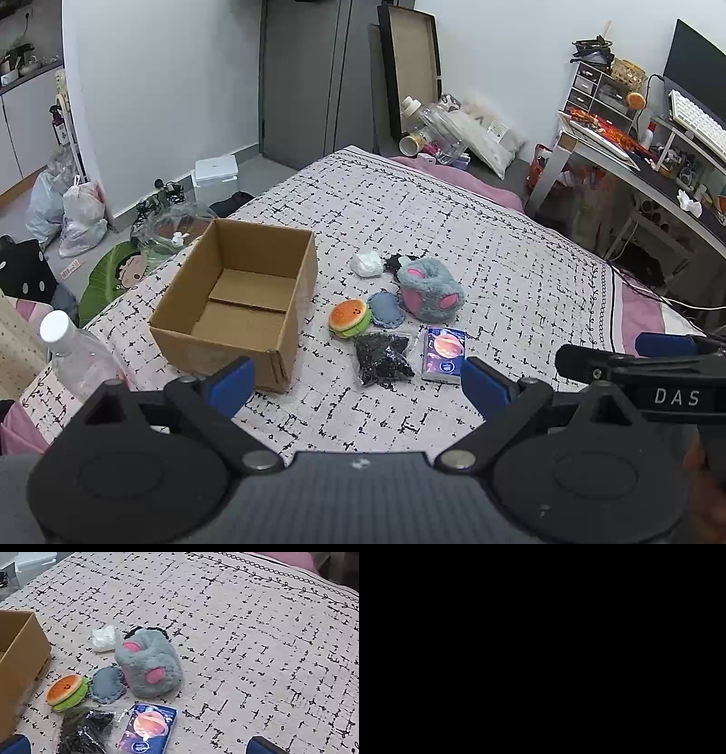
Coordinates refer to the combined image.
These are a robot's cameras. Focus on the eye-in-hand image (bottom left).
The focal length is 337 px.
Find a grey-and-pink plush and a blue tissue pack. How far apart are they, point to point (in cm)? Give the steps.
Grey-and-pink plush: pixel (150, 668), depth ≈ 39.8 cm
Blue tissue pack: pixel (148, 734), depth ≈ 37.5 cm
Difference across the image ≈ 7.4 cm
Depth difference = 39.8 - 37.5 = 2.3 cm
Distance = √(difference across the image² + depth difference²) = √(7.4² + 2.3²) = 7.7 cm
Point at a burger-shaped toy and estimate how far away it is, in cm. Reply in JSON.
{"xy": [66, 692], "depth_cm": 43.0}
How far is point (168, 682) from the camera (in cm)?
40.3
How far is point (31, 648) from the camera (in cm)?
46.0
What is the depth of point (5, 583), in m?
1.403
